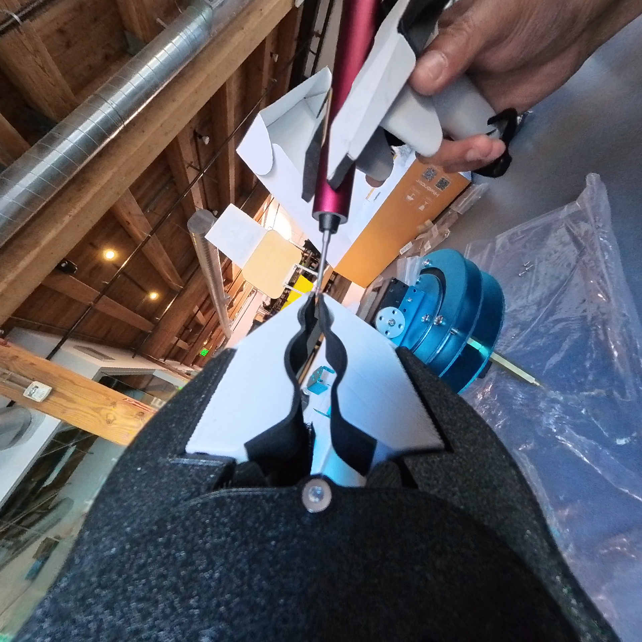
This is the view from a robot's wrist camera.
<question>How much larger is the depth of the point at [119, 144] than that of the point at [306, 506]?</question>
<answer>97.6 inches</answer>
<question>If you measured from the camera, how much farther would the point at [33, 93] be than the point at [543, 1]?</question>
<answer>73.9 inches</answer>
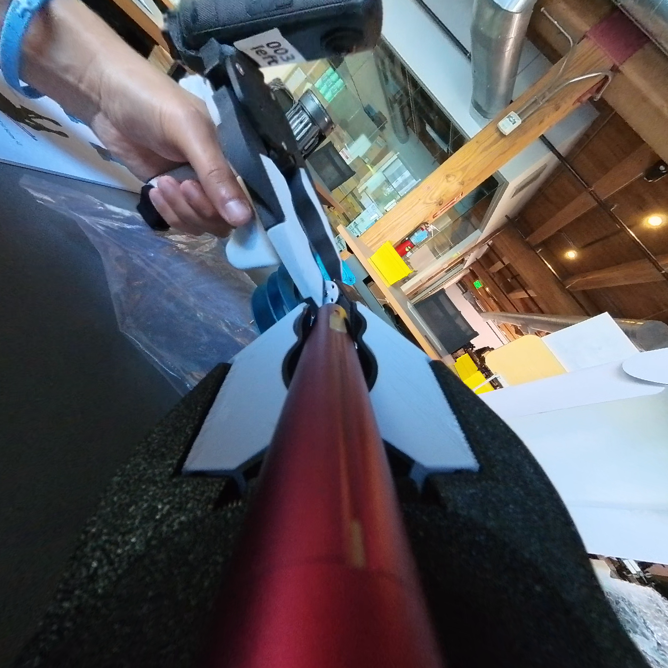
<question>How much larger is the depth of the point at [524, 398] than that of the point at [227, 115]?</question>
<answer>11.4 inches</answer>
<question>If you measured from the camera, how much farther would the point at [619, 523] be than the point at [157, 113]?</question>
<answer>12.9 inches</answer>
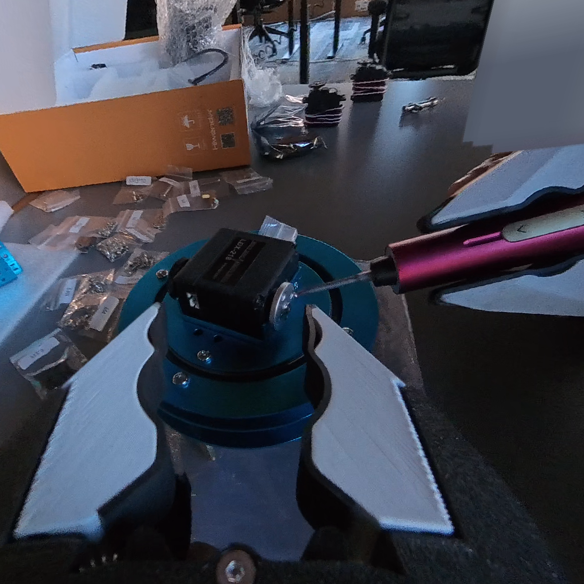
<question>How much larger is the depth of the point at [257, 21] than that of the point at [157, 152]?</question>
<answer>142.7 inches</answer>
